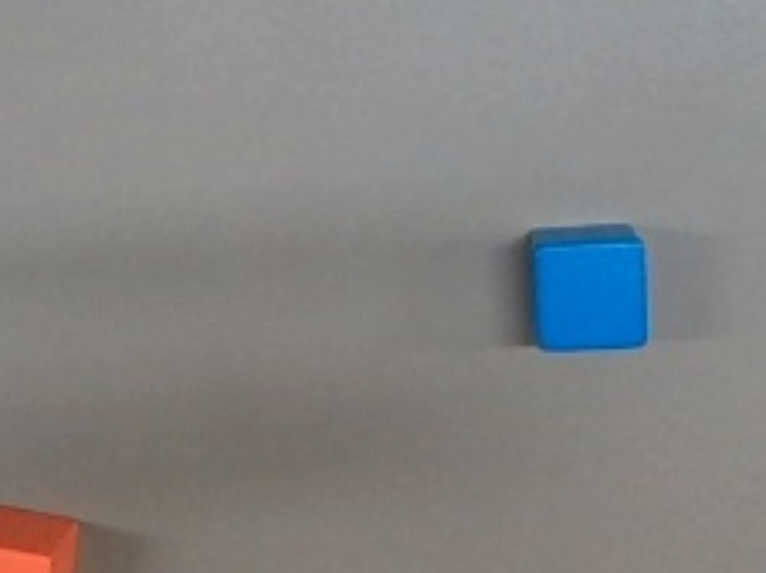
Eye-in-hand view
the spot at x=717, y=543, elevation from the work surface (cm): 0.0
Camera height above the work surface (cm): 62.8
